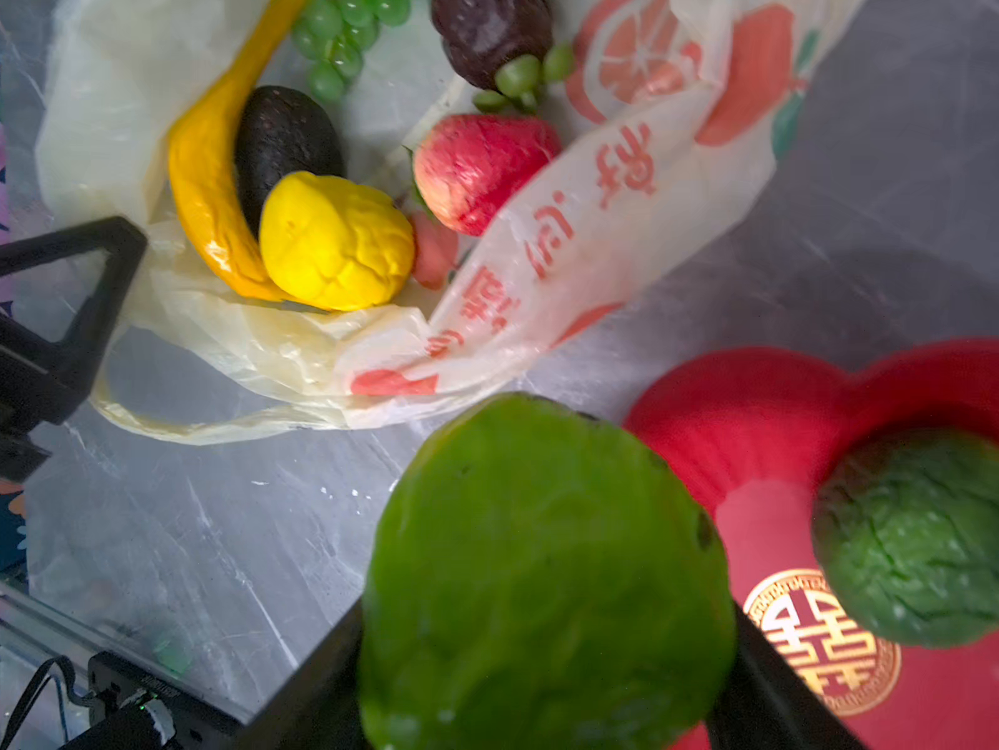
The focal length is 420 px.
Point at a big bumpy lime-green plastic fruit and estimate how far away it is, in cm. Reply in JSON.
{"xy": [547, 552], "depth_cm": 6.7}
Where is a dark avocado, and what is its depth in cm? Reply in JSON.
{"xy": [288, 142], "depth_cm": 22.4}
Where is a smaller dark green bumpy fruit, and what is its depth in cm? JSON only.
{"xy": [930, 539], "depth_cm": 12.7}
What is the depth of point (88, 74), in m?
0.16
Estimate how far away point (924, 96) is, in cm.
16.4
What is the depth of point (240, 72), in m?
0.20
